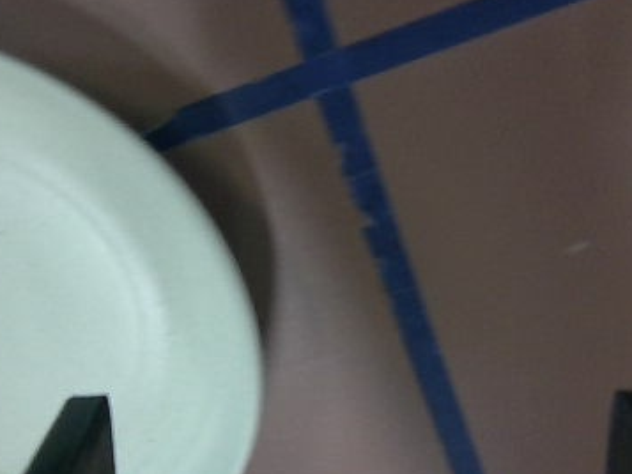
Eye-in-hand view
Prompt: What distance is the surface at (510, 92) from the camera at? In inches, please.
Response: 8.3

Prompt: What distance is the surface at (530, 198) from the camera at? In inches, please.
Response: 8.9

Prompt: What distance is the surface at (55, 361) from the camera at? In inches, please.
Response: 9.8

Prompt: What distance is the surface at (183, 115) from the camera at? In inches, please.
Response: 8.5

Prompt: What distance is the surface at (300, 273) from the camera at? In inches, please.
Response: 9.4

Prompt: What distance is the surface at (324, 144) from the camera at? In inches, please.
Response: 8.7

